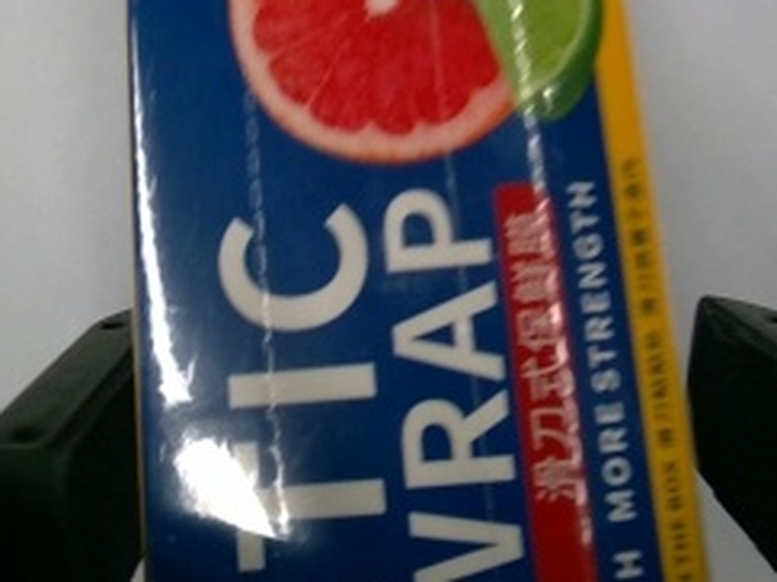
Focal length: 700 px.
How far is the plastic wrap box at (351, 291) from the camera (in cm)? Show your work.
Physical span ~ 5.1 cm
Edge pixels: (137, 296), (662, 286)
Span in the image = sqrt((662 - 137)**2 + (296 - 286)**2) = 525 px
Depth = focal length * physical span / span in the image = 700 * 5.1 / 525 = 6.8 cm
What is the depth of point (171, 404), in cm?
6.5
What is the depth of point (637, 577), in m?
0.065
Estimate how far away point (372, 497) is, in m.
0.066
